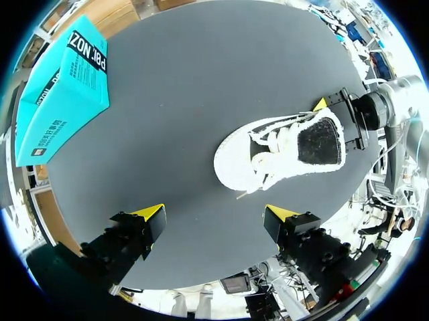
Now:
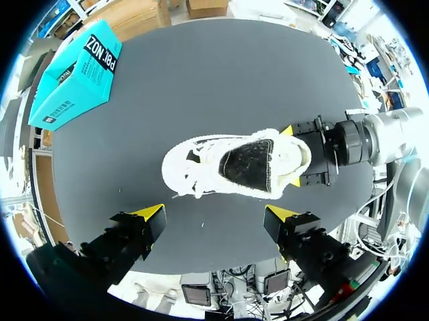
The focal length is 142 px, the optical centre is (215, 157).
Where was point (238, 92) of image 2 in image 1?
[265, 72]
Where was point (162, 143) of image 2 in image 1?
[200, 140]
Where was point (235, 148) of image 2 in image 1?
[303, 130]
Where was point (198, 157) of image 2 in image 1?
[267, 147]
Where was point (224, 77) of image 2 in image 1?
[245, 58]
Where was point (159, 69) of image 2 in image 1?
[166, 57]
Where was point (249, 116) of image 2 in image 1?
[281, 95]
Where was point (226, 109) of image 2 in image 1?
[259, 90]
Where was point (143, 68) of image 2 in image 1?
[145, 59]
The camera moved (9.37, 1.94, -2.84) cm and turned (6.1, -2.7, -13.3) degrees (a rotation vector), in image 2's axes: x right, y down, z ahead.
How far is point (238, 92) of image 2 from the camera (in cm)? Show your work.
Same point in image 1: (265, 72)
Lens distortion: too large to triangulate
Depth by eye ≈ 27.0 cm
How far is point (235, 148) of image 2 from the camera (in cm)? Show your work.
Same point in image 1: (303, 130)
Lens distortion: too large to triangulate
Depth by eye ≈ 17.4 cm
